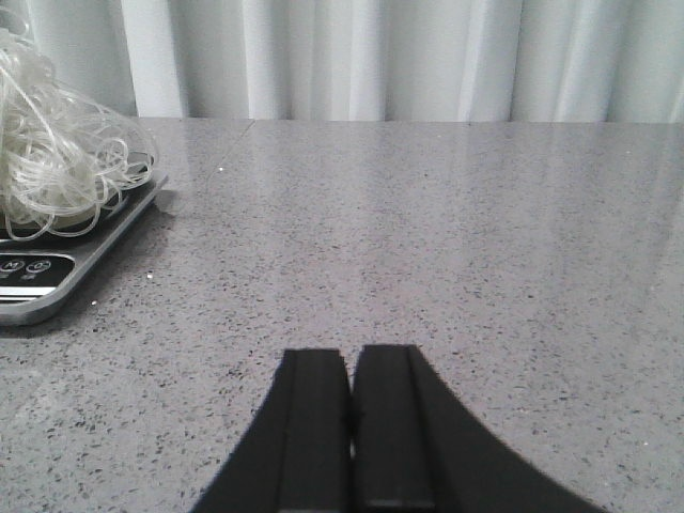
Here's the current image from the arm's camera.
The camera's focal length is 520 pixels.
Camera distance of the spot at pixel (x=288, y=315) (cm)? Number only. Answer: 28.4
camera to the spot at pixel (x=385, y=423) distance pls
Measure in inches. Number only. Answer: 3.3
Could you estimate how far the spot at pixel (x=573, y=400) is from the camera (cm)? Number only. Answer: 22.8
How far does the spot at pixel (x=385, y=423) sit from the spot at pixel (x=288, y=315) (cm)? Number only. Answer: 20.3
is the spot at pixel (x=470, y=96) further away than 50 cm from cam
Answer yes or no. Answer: Yes
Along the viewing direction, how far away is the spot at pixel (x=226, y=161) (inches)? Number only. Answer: 20.7
